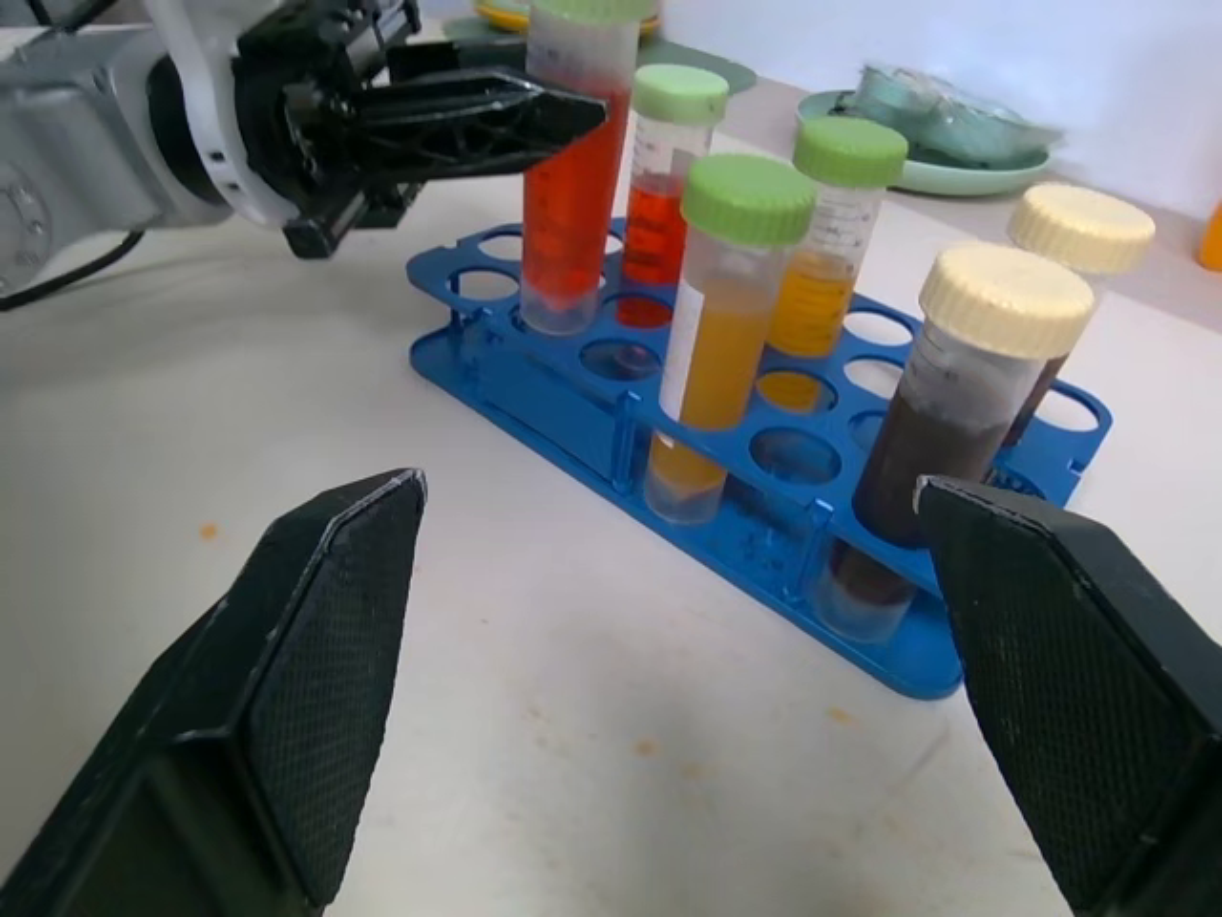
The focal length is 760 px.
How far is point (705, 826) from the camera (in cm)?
18.9
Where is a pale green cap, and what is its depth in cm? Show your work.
Pixel: (745, 199)
Edge pixels: (686, 185), (810, 216)
Span in the image = √((810 - 686)² + (216 - 185)²) = 128 px
True span ≈ 3.1 cm
Distance = focal length · true span / span in the image = 760 · 3.1 / 128 = 18.4 cm
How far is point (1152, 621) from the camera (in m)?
0.064
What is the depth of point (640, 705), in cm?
21.3
